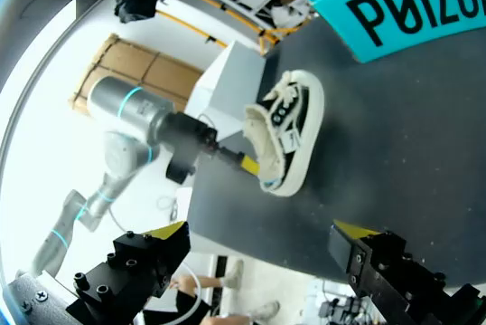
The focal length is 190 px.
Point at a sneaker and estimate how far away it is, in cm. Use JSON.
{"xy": [281, 129], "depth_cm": 31.3}
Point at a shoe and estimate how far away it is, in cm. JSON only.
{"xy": [269, 310], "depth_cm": 104.0}
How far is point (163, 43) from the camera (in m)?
1.598
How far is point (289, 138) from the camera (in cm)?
30.9
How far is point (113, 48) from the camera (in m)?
1.186
